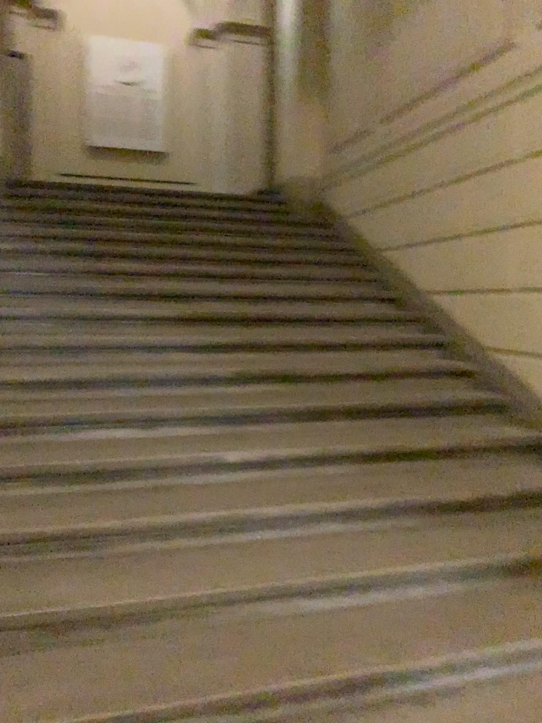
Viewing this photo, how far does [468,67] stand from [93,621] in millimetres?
3702

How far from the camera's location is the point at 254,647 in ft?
6.07

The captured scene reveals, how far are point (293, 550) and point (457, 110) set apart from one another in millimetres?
3066

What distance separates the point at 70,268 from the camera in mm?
4125

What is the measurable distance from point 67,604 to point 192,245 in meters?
3.20

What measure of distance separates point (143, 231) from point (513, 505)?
11.1 feet

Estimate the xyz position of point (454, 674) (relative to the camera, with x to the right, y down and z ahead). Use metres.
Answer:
(0.57, 0.99, 1.89)

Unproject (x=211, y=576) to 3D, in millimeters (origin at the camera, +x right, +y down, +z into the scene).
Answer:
(-201, 721, 2014)

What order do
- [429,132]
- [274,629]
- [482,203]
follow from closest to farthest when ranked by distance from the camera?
[274,629] → [482,203] → [429,132]

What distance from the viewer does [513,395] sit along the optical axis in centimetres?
325

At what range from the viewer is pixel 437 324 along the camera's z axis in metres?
3.99

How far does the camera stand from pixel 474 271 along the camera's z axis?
372 centimetres

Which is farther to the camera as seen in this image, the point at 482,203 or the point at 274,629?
the point at 482,203

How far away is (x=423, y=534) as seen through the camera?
238 centimetres

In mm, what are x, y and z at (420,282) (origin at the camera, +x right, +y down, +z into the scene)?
(1048, -543, 4270)

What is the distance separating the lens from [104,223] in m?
4.84

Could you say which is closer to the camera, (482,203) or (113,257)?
(482,203)

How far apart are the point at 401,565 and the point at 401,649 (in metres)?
0.37

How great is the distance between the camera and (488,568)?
2.27 metres

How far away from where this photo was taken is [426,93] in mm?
4242

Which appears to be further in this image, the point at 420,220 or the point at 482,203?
the point at 420,220

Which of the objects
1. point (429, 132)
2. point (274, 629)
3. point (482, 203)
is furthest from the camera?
point (429, 132)

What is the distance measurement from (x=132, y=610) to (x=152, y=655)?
0.53 ft
